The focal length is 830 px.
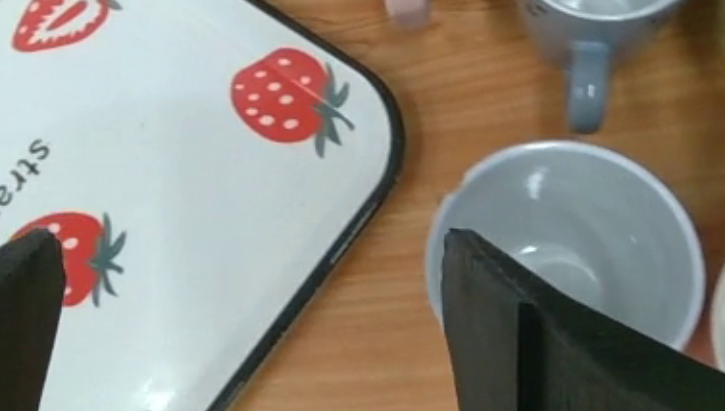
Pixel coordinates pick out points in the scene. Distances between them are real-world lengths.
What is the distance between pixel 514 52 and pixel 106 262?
0.713 feet

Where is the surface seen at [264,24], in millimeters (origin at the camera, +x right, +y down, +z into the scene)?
(-49, -89, 398)

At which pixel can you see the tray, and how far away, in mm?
(187, 12), 415 mm

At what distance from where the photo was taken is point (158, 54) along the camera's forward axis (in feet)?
1.35

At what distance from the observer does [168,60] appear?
410mm

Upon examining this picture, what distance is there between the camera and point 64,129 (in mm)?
411

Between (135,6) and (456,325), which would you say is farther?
(135,6)

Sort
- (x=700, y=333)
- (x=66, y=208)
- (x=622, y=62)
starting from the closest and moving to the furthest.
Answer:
(x=700, y=333) < (x=622, y=62) < (x=66, y=208)

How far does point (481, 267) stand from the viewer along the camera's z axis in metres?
0.12

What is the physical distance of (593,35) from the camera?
30.6 centimetres

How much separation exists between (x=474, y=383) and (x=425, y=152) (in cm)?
26.1

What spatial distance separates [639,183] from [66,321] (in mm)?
265

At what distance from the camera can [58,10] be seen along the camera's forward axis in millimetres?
427

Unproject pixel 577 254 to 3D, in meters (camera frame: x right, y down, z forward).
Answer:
(0.084, 0.019, 0.338)

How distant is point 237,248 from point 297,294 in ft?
0.14

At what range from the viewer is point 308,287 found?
360 mm

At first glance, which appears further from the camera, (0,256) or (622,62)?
(622,62)

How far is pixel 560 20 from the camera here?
304mm
